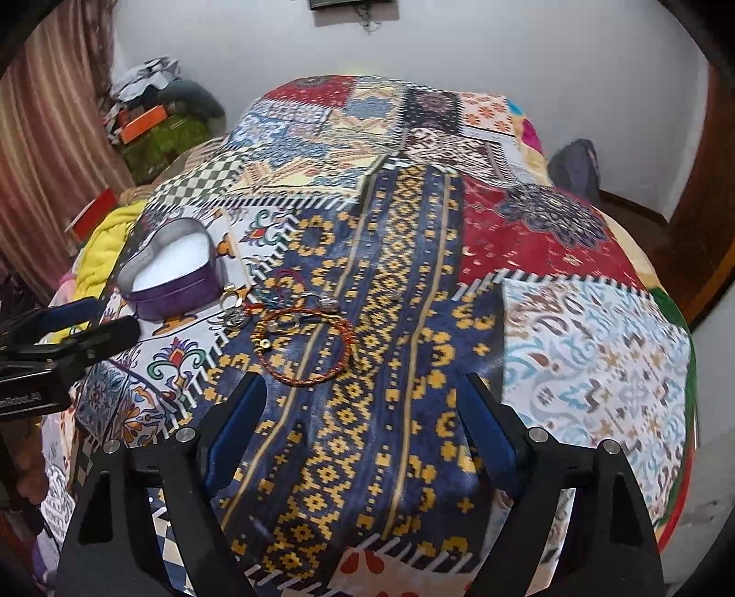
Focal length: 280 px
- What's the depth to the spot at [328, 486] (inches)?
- 4.5 in
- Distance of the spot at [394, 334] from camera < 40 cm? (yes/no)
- Yes
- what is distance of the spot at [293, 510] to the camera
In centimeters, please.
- 10.1 cm
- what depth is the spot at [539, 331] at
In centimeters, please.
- 11.4 cm
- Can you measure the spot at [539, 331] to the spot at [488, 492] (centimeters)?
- 7.6 cm
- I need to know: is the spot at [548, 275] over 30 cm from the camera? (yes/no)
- No
